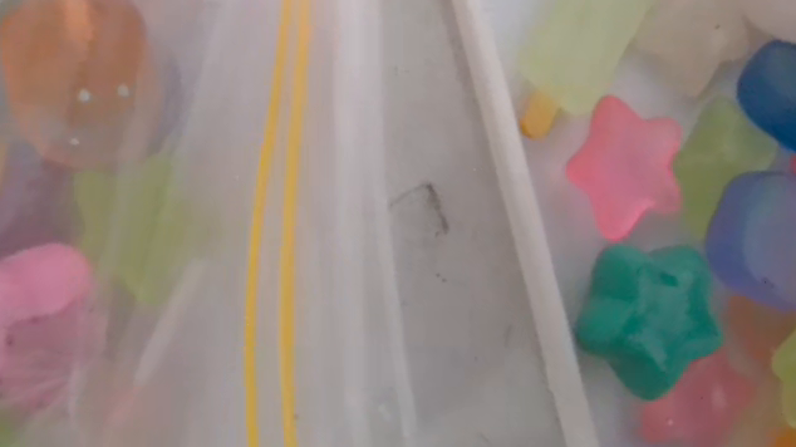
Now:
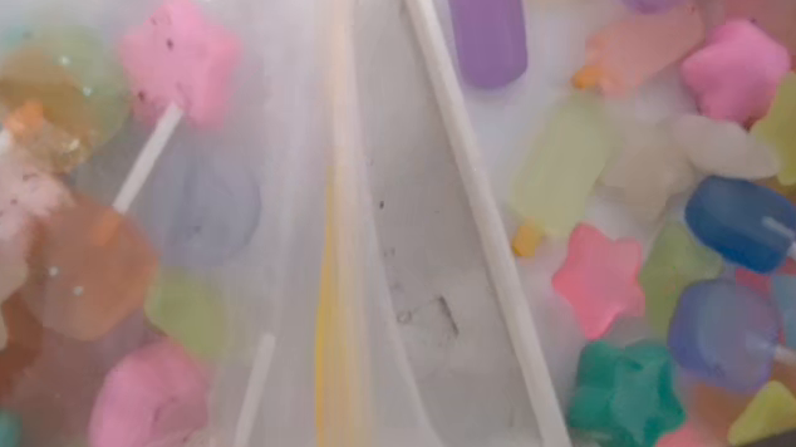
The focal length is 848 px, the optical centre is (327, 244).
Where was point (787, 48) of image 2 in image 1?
out of view
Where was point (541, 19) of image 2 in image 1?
out of view
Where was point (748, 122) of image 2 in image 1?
out of view
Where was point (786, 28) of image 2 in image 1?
out of view
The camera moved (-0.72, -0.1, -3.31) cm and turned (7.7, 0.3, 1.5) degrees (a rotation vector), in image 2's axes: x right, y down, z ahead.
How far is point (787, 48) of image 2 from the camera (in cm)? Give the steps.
In image 1: out of view, so can't triangulate
Depth by eye: about 18.6 cm
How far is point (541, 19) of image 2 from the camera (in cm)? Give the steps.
In image 1: out of view, so can't triangulate
Depth by eye: about 18.3 cm
